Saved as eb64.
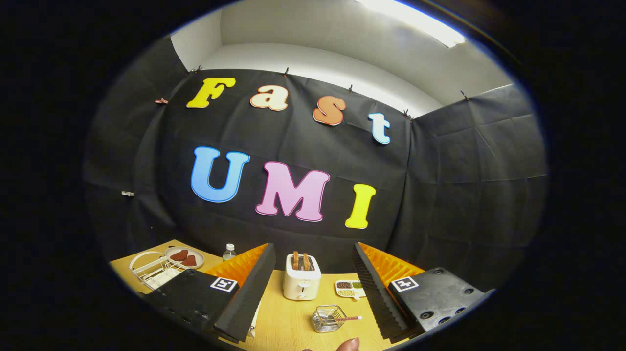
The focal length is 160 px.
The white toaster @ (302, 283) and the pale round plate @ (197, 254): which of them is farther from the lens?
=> Of the white toaster @ (302, 283) and the pale round plate @ (197, 254), the more distant from the viewpoint is the pale round plate.
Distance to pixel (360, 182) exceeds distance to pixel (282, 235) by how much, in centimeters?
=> The difference in camera distance, pixel (360, 182) minus pixel (282, 235), is 14.6 cm.
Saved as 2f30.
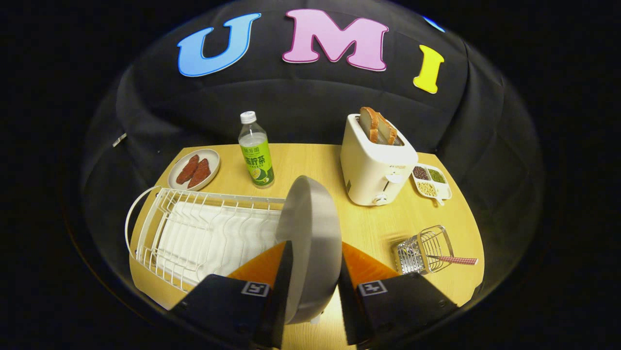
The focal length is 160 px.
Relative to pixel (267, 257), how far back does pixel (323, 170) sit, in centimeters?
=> Along the optical axis, pixel (323, 170) lies beyond pixel (267, 257) by 31.8 cm.
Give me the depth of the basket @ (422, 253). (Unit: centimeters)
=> The camera is separated from the basket @ (422, 253) by 18.2 cm.
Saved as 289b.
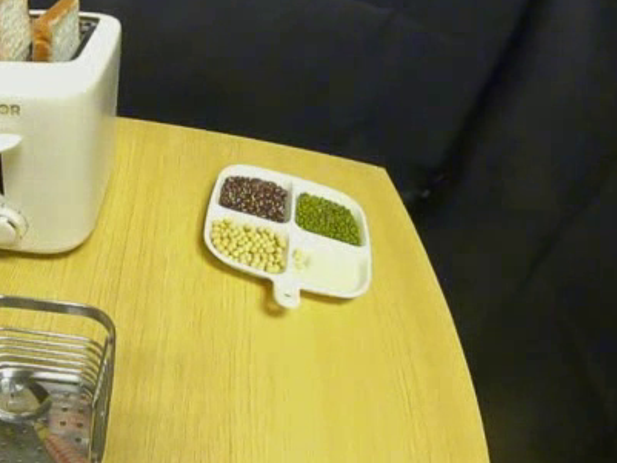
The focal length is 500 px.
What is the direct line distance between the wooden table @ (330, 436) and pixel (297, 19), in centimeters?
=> The direct distance between the wooden table @ (330, 436) and pixel (297, 19) works out to 54.3 cm.
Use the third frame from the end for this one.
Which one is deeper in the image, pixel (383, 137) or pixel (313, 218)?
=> Seen from the camera, of pixel (313, 218) and pixel (383, 137) the further one is pixel (383, 137).
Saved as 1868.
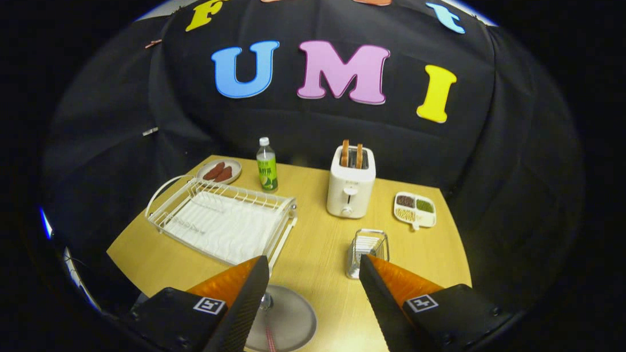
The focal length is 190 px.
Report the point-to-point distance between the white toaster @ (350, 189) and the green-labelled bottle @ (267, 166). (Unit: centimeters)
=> The vector from the white toaster @ (350, 189) to the green-labelled bottle @ (267, 166) has a length of 25.9 cm.
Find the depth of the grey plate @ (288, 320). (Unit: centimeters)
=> The grey plate @ (288, 320) lies at roughly 24.6 cm from the camera.
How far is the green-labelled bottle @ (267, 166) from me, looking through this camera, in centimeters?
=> The photo places the green-labelled bottle @ (267, 166) at a depth of 54.9 cm.
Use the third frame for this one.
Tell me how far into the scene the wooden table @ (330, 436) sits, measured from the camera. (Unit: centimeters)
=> The z-distance from the camera to the wooden table @ (330, 436) is 30.4 cm.
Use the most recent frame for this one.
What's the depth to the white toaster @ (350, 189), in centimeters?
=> The distance between the lens and the white toaster @ (350, 189) is 45.7 cm.
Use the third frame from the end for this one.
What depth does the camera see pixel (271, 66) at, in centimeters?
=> The camera is separated from pixel (271, 66) by 33.6 cm.
